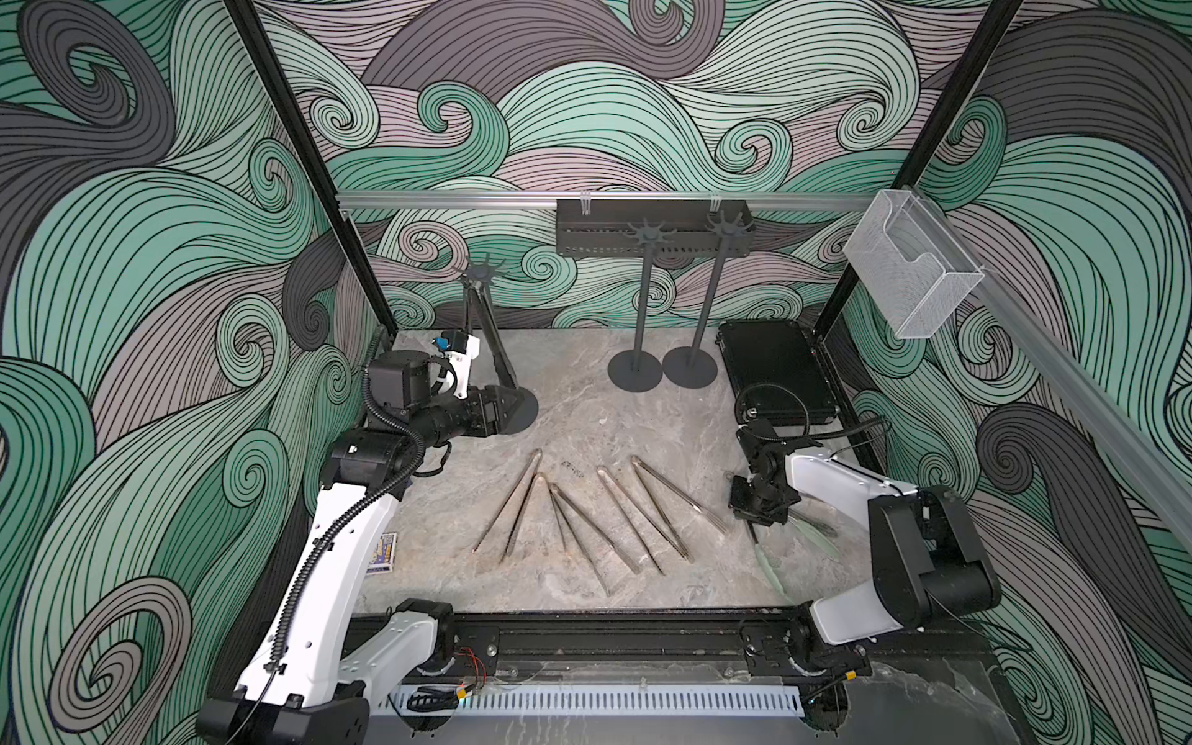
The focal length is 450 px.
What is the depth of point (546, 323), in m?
1.261
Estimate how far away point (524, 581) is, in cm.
82.5
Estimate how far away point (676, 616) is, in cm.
81.6
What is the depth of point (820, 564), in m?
0.848
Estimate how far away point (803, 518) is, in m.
0.886
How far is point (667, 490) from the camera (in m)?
0.939
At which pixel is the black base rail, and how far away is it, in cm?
(776, 641), 75.0 cm
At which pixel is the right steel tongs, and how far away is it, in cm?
(605, 487), 94.1 cm
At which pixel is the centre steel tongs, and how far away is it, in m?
(574, 523), 0.897 m
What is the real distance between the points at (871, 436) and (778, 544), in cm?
40.6
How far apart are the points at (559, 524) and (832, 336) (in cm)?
92.0
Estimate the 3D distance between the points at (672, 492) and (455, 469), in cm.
46.4
